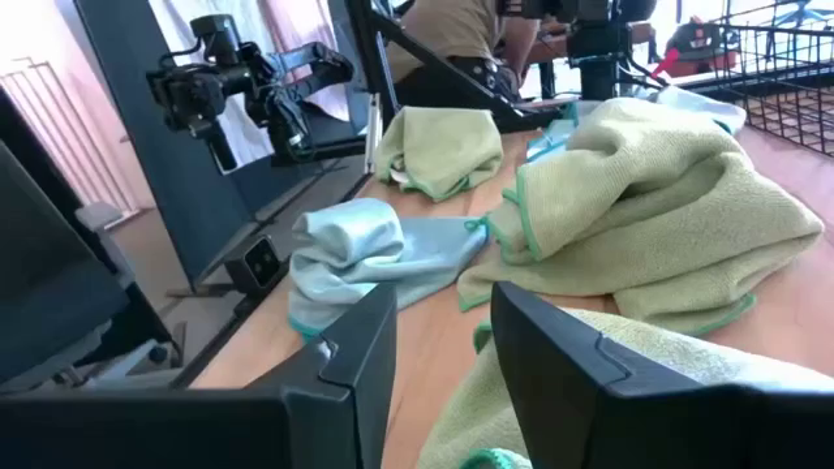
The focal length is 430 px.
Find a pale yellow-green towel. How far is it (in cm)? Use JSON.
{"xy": [476, 427], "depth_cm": 17.5}
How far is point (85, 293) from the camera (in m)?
1.065
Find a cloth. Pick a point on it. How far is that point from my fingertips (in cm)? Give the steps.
Where the fingertips would meet: pixel (456, 304), depth ≈ 10.9 cm
Cloth: pixel (438, 155), depth ≈ 57.7 cm
Ahead = object depth - fingertip depth = 57.7 - 10.9 = 46.8 cm
Right of the fingertips ≈ 2.1 cm
Down from the fingertips ≈ -12.2 cm
Distance = √(ahead² + right² + down²) = √(46.8² + 2.1² + (-12.2)²) = 48.4 cm
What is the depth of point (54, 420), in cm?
3.3
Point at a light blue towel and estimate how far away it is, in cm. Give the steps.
Position in the image: (369, 248)
Edges: (293, 279), (464, 227)
Apparent size = √((464 - 293)² + (279 - 227)²) = 179 px
Physical size ≈ 17.3 cm
Depth = focal length · physical size / apparent size = 430 · 17.3 / 179 = 41.6 cm
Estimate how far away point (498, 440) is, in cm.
16.5
